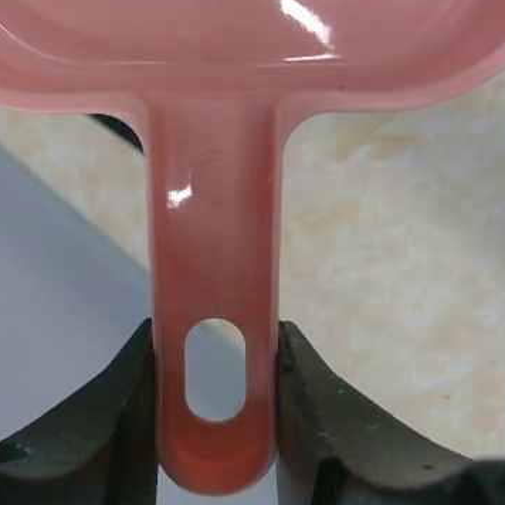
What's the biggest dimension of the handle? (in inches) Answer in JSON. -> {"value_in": 3}
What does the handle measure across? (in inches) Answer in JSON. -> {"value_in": 1}
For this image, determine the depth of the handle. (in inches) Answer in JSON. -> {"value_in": 5}
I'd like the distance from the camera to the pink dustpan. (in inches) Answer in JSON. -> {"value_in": 5}
